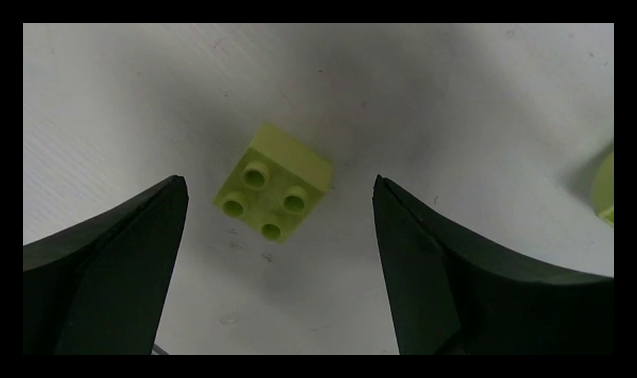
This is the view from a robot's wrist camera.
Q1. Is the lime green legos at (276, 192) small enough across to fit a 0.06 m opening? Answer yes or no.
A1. yes

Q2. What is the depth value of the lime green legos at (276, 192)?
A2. about 0.146 m

